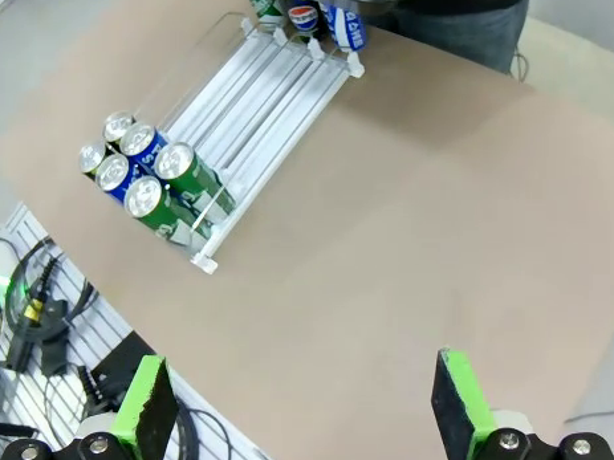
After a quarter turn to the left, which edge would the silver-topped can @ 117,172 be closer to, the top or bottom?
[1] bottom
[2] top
[1]
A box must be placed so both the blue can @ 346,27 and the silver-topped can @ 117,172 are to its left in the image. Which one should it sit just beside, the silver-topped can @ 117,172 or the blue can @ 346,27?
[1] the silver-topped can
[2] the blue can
[2]
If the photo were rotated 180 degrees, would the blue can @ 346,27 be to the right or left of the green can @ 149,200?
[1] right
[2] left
[2]
